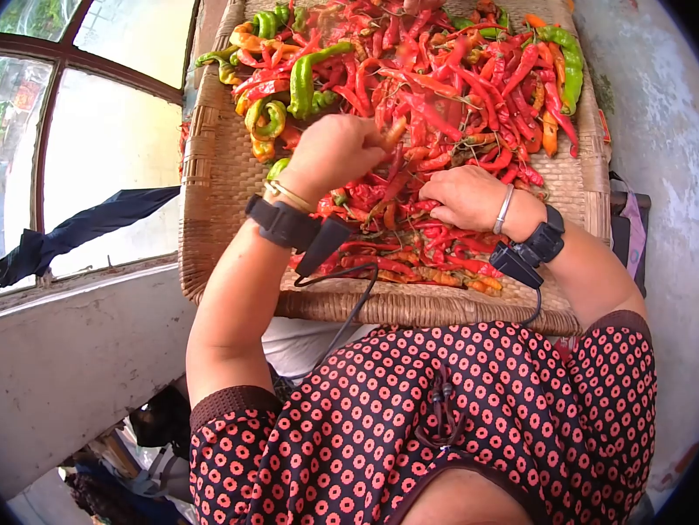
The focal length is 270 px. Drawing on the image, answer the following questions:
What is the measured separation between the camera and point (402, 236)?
1.226ft

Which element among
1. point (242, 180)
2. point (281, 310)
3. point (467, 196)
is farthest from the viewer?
point (242, 180)

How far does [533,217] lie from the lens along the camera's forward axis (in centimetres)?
21.7

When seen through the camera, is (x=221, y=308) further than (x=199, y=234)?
No

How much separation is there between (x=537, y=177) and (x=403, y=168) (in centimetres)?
19.9

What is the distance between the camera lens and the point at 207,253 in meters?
0.319

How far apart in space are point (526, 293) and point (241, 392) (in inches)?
15.18

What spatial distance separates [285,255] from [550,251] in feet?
0.876

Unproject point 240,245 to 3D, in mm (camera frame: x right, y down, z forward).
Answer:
(-99, -15, 231)

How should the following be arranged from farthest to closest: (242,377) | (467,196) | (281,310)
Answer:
(281,310) → (467,196) → (242,377)

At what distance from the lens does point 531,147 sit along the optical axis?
29.6 cm

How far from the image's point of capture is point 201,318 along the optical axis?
22.6cm

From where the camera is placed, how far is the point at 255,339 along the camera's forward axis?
0.820ft

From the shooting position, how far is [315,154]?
0.235 meters

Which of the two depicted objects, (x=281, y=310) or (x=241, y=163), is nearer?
(x=281, y=310)

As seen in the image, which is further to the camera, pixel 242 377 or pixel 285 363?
pixel 285 363

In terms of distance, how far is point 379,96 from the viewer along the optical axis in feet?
1.057

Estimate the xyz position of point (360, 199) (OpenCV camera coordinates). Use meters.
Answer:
(0.015, -0.084, 0.356)

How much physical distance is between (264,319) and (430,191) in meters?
0.230

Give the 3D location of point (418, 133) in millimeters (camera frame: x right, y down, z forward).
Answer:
(94, -169, 320)

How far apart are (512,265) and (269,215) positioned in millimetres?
258

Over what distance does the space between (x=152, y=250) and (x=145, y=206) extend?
0.163m

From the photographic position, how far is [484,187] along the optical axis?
0.809 feet
